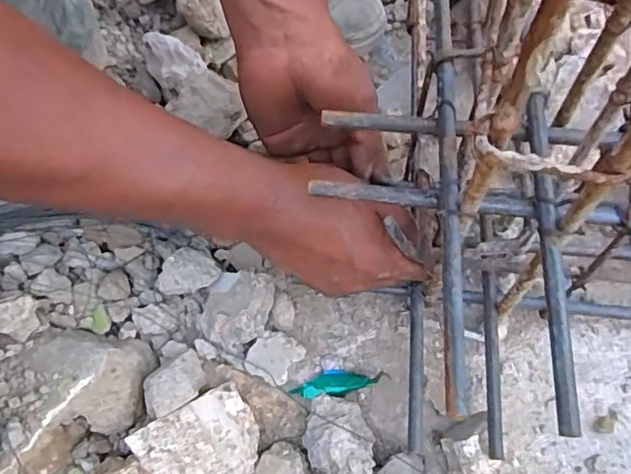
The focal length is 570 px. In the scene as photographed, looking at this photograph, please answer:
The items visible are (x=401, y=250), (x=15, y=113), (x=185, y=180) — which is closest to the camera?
(x=15, y=113)

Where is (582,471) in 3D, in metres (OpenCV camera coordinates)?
(0.186, 0.163, 0.373)

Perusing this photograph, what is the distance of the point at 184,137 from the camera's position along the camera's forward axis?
316mm

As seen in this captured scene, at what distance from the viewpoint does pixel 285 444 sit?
39.8 cm

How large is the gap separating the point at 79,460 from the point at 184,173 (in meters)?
0.228

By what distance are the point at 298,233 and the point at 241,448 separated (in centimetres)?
16.0

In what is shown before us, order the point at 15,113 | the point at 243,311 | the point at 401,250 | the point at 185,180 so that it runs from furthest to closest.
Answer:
1. the point at 243,311
2. the point at 401,250
3. the point at 185,180
4. the point at 15,113

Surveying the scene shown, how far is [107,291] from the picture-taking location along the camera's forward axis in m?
0.441

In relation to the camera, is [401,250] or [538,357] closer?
[401,250]

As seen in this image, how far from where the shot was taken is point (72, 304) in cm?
43.5

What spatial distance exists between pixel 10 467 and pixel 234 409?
143 millimetres

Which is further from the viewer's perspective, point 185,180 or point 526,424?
point 526,424

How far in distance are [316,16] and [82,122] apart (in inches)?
6.88

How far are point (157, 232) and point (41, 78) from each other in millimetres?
215

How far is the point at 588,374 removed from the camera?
405 millimetres

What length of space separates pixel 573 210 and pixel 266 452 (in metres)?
0.262

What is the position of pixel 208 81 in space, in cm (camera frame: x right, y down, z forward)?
(-8.7, -12.5, 48.5)

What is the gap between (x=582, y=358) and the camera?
1.353ft

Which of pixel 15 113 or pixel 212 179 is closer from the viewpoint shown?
pixel 15 113

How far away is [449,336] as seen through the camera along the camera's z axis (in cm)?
26.6

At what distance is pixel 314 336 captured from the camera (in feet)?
1.441

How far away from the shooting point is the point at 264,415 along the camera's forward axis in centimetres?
41.9

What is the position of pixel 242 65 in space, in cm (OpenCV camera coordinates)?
(-4.9, -11.2, 39.7)
